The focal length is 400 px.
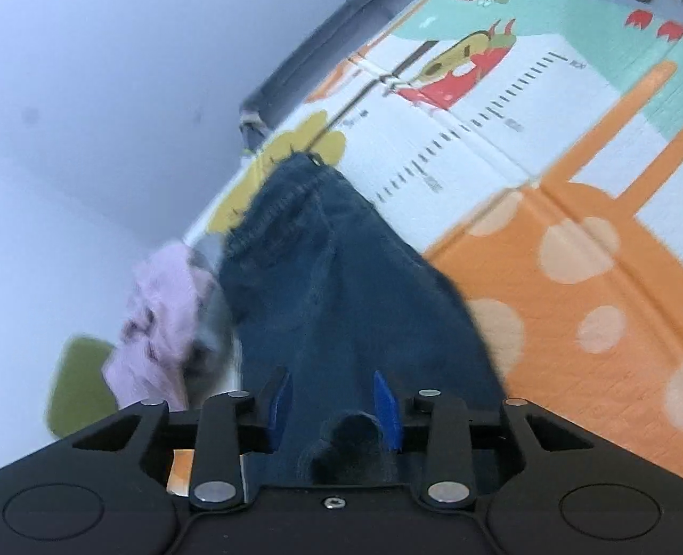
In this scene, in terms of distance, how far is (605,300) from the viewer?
221 millimetres

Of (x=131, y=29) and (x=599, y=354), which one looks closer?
(x=599, y=354)

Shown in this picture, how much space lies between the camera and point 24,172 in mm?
1494

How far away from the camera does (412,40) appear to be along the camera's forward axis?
1.888 ft

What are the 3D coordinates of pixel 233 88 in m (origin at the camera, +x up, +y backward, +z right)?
(0.821, -1.547, -0.465)

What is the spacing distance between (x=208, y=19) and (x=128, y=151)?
70.8 centimetres

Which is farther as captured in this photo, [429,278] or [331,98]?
[331,98]

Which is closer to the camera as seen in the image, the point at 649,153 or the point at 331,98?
the point at 649,153

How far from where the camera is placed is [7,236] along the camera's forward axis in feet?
4.13

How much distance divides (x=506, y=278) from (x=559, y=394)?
98 mm

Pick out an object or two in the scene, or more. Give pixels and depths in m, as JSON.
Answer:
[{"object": "lilac garment", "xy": [160, 307], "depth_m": 0.483}, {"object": "jeans", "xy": [336, 275], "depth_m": 0.365}, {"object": "chair", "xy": [75, 387], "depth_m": 0.983}, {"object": "dark strip", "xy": [315, 51], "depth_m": 1.397}]

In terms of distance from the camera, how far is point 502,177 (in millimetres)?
328

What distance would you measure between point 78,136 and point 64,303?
78.4cm

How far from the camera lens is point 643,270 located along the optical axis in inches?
8.33

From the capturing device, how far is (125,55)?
51.79 inches

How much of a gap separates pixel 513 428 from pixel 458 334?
192 millimetres

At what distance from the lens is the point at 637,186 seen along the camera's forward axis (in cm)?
23.5

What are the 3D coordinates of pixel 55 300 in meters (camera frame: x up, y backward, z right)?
(-0.086, -1.305, -1.150)
